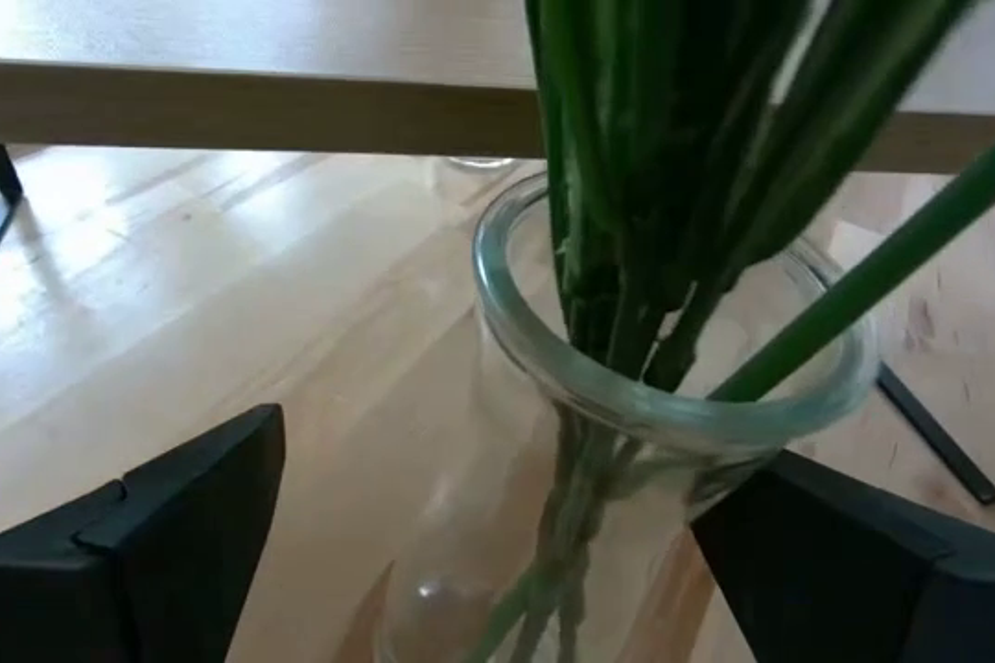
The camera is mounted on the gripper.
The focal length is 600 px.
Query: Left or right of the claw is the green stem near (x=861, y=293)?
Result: right
